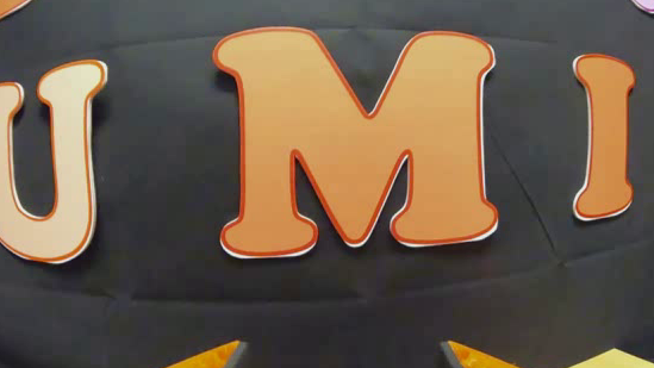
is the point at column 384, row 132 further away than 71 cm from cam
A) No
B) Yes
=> A
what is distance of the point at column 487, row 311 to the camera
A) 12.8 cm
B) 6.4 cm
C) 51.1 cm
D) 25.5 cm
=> C
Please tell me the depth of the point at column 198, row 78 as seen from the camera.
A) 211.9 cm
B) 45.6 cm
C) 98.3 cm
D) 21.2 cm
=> B
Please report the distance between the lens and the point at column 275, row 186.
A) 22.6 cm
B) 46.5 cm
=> B
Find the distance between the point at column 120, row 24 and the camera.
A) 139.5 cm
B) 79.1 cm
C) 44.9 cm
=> C
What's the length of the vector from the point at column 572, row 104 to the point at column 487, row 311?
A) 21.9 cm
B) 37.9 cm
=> B
